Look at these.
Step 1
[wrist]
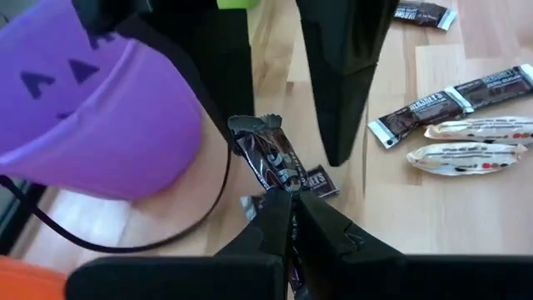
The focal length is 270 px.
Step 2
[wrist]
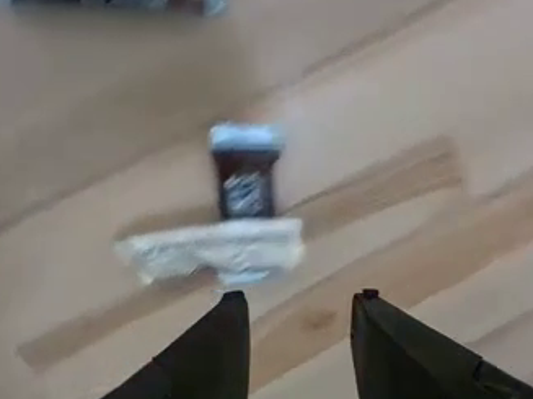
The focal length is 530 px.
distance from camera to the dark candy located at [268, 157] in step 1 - 11.3 cm.
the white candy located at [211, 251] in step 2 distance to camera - 24.0 cm.
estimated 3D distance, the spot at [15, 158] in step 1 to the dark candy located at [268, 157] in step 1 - 15.1 cm.
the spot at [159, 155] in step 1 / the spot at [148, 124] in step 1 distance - 3.5 cm.
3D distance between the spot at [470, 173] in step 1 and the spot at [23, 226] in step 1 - 45.0 cm.
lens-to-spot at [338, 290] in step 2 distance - 28.5 cm.
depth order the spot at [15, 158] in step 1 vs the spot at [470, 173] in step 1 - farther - The spot at [470, 173] in step 1.
